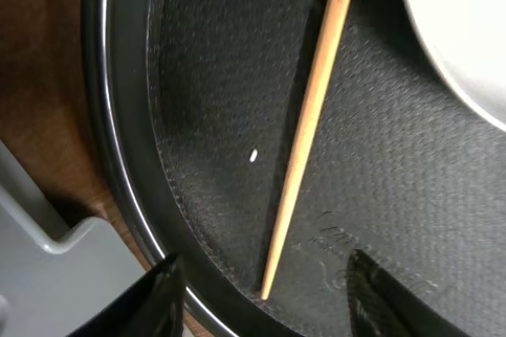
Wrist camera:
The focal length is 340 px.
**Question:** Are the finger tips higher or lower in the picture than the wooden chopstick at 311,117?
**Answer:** lower

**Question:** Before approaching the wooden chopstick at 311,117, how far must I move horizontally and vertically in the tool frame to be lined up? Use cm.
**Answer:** 1.9 to the right; 2.0 up

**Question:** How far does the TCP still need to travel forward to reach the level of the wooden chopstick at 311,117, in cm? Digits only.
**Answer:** 6.6

